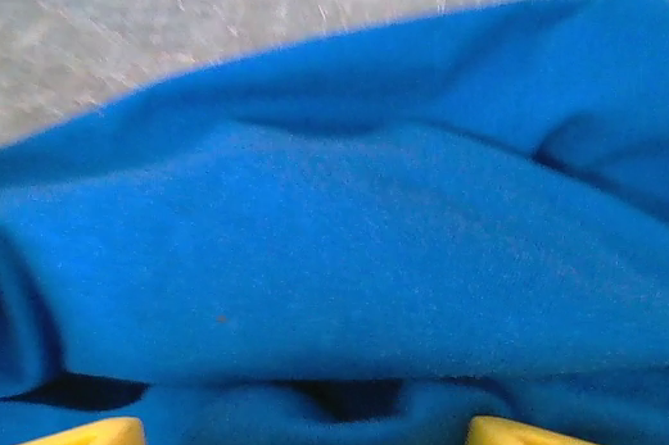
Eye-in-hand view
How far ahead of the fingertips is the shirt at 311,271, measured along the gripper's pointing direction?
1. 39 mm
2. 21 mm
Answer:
2.
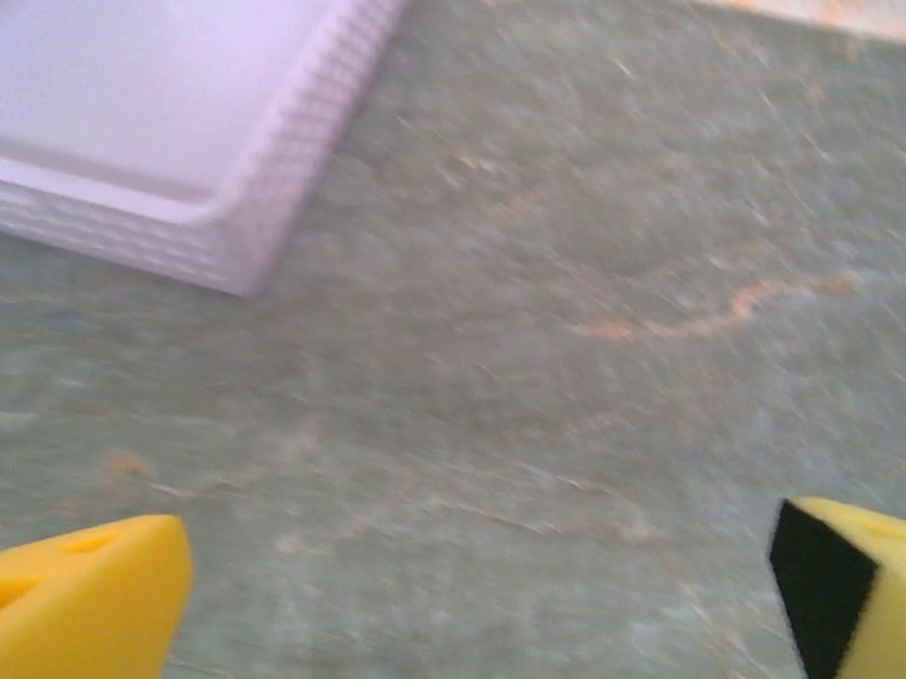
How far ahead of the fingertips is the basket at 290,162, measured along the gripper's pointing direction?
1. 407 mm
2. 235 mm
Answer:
2.
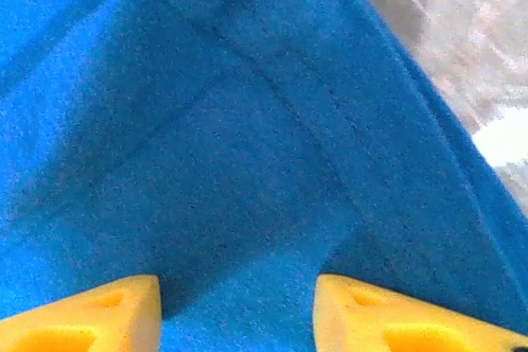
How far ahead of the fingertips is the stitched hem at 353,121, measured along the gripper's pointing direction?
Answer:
7 mm.
